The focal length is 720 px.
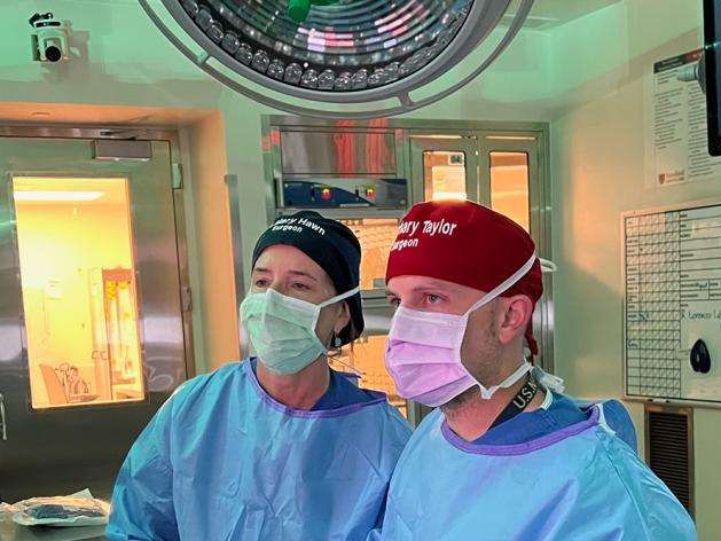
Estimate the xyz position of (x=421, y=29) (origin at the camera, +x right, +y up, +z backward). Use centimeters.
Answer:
(7, 28, -84)

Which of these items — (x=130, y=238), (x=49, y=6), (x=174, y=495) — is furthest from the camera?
(x=130, y=238)

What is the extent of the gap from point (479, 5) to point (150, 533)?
1290 millimetres

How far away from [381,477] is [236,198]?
1.82 metres

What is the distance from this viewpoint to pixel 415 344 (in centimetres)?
134

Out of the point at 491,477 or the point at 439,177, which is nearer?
the point at 491,477

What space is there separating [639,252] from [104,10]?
8.16 ft

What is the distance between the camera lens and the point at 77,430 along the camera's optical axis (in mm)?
3274

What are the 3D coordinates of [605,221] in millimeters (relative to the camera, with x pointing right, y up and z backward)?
(1165, 231, -3438)

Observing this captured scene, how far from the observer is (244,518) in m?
1.52

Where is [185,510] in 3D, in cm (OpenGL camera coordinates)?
(-37, -51, -153)

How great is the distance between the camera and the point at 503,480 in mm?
1203

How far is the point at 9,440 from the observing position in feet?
10.3

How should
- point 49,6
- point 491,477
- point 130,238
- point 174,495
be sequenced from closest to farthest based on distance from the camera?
point 491,477 < point 174,495 < point 49,6 < point 130,238

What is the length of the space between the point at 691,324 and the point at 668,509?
220cm

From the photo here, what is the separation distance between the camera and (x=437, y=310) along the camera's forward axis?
1320 mm

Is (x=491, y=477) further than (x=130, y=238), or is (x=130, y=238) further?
(x=130, y=238)

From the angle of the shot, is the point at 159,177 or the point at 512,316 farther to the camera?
the point at 159,177

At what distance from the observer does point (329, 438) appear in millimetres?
1572

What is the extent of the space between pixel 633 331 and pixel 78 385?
8.34 feet

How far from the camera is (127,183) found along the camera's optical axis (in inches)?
133

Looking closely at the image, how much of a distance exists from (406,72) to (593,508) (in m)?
0.68

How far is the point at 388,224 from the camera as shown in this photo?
350 centimetres
